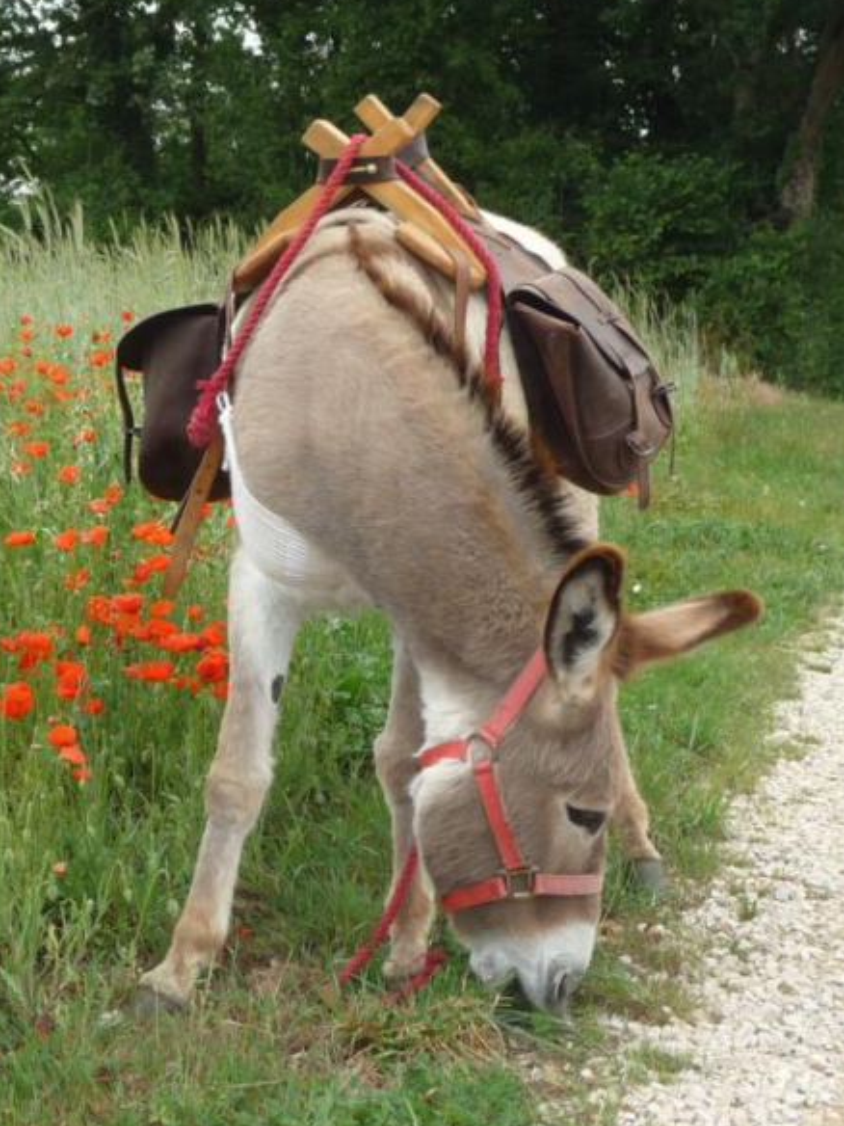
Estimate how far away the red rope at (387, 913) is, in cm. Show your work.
Opposite edges: (417, 853), (340, 989)
Real span ≈ 36.9 cm
Span in the image = √((417 − 340)² + (989 − 853)²) = 156 px
Focal length ≈ 1300 px
Distance from the camera = focal length × real span / span in the image = 1300 × 36.9 / 156 = 307.5 cm
